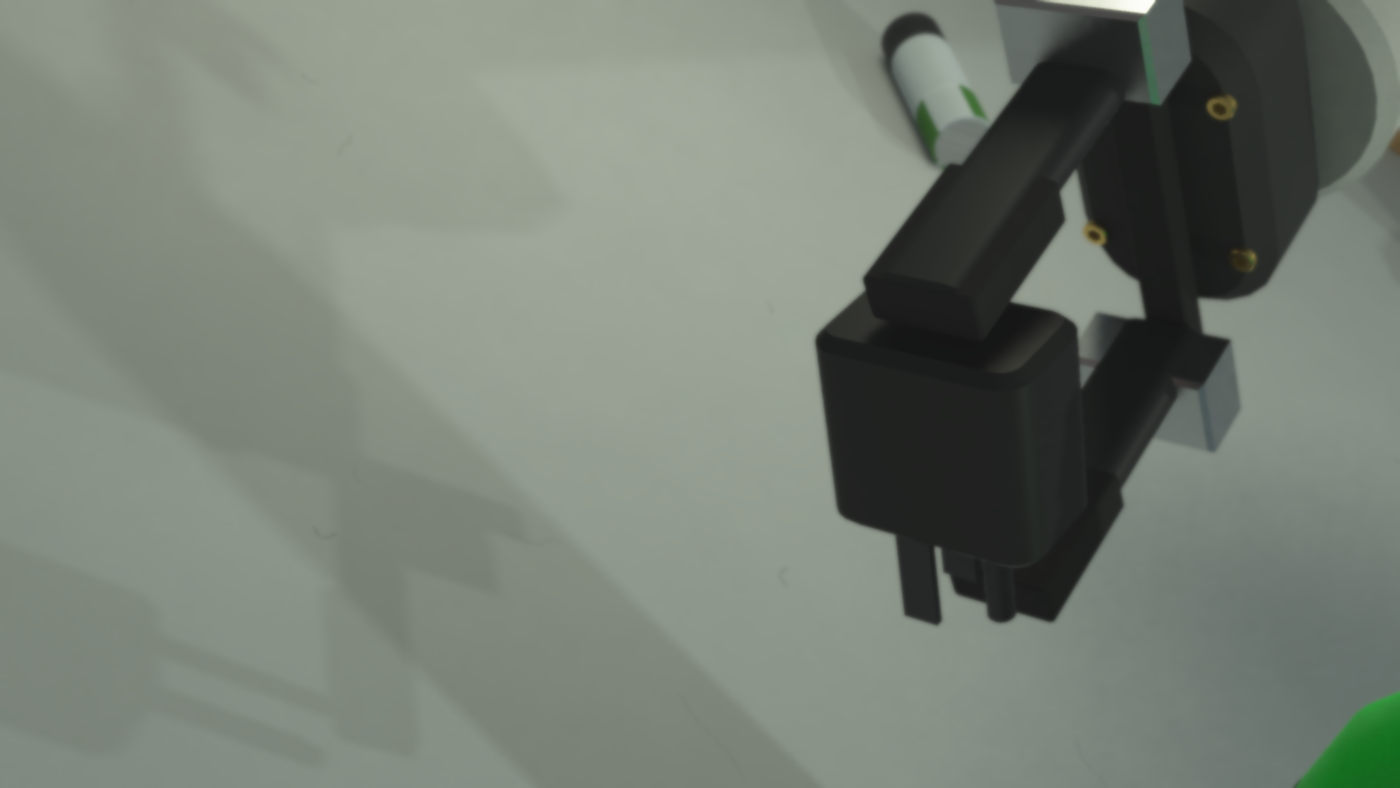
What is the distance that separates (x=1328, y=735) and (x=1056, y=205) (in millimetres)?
241

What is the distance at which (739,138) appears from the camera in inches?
24.95

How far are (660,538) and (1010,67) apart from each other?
6.04 inches

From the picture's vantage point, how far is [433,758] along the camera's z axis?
0.377m

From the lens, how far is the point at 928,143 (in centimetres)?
67.7

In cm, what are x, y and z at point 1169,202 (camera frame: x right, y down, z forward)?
(8.1, -3.3, 36.7)

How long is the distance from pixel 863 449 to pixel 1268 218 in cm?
9.4

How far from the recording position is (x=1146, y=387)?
0.376 meters

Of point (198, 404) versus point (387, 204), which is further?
point (387, 204)

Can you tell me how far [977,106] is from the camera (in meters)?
0.678

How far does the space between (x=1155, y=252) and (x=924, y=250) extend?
7.9 centimetres

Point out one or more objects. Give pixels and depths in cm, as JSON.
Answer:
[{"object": "charger", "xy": [956, 444], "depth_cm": 31.3}]

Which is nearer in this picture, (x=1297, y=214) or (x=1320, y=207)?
(x=1297, y=214)

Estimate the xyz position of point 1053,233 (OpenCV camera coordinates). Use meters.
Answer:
(0.053, -0.024, 0.320)

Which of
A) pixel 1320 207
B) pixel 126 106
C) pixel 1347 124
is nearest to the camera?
pixel 1347 124

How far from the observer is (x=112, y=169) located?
18.90 inches

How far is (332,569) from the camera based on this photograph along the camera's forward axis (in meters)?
0.405

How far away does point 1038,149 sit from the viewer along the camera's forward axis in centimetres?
32.3
